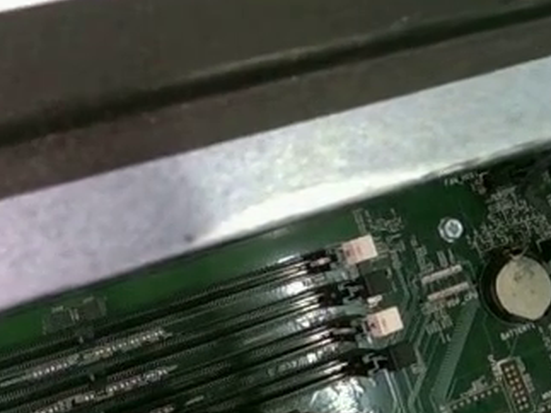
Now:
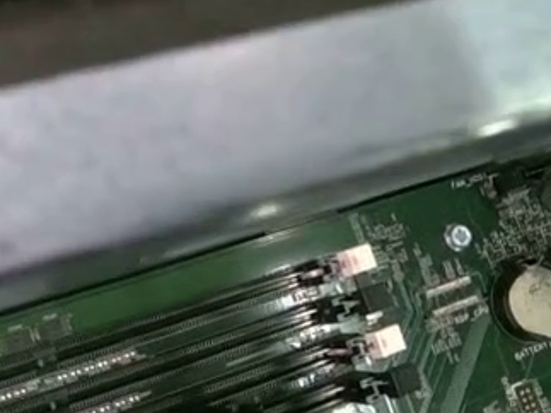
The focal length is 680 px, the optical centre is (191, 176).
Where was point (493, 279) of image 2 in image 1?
[482, 267]
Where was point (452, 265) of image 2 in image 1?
[445, 254]
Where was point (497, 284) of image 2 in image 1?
[485, 272]
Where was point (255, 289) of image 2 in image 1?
[269, 275]
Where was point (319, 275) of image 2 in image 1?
[326, 263]
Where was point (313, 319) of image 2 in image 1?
[320, 302]
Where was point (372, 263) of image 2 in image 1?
[373, 253]
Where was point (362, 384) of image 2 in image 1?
[364, 359]
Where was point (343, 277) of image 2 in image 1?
[348, 265]
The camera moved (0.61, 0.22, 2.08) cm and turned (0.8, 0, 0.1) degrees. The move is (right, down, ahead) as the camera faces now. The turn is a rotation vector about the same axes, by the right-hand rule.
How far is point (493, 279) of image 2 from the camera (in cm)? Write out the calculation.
In image 1: (482, 267)
Lens distortion: small
Without the rotation = (482, 267) rotated by (-0.8, 0, -0.1) degrees = (483, 276)
Parallax in x = 483 - 493 = -10 px
Pixels from centre = 483 - 191 = 292 px
Depth = (focal length * move right - pixels from centre * move ahead) / parallax = (680 * 0.61 - 292 * 2.08) / (-10) = (414.8 - 607.36) / (-10) = -192.56 / (-10) = 19.3 cm
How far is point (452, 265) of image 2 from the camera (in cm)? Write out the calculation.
In image 1: (445, 254)
Lens distortion: small
Without the rotation = (445, 254) rotated by (-0.8, 0, -0.1) degrees = (446, 263)
Parallax in x = 446 - 452 = -6 px, too small to triangulate
Depth: about 19.1 cm
